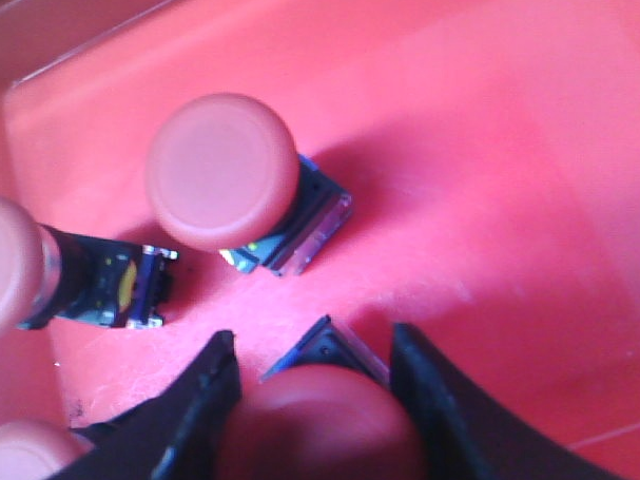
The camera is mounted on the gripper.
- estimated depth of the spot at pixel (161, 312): 202 mm
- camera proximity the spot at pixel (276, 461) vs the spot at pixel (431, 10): the spot at pixel (276, 461)
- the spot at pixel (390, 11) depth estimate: 203 mm
